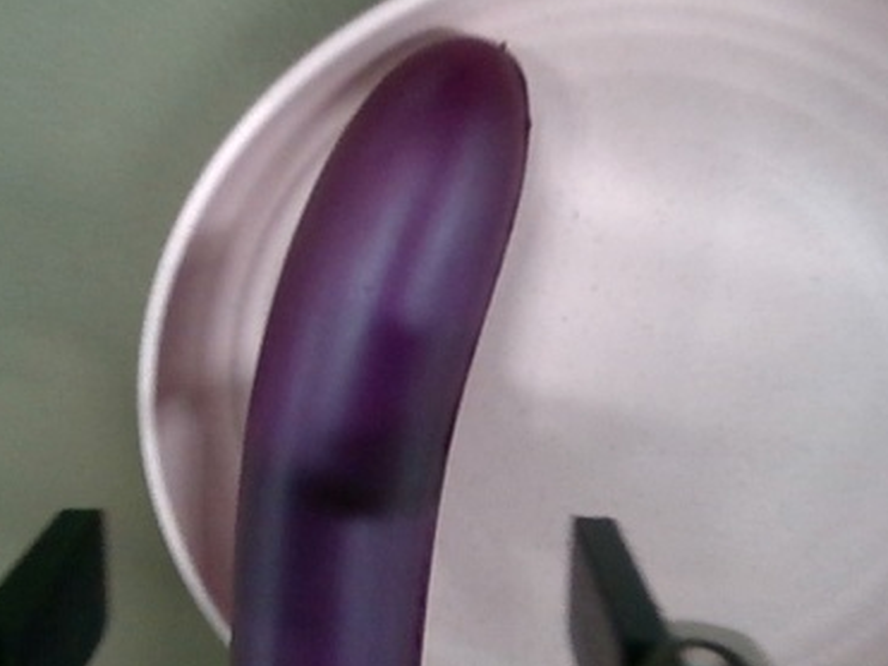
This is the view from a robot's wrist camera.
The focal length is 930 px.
Operator: Which direction, right or left, gets the plate located at <822, 329> over to the eggplant?
Robot: Left
Operator: Assess: does a 6 cm forward motion of the gripper leave the fingertips short of the plate located at <822, 329>?
Robot: No
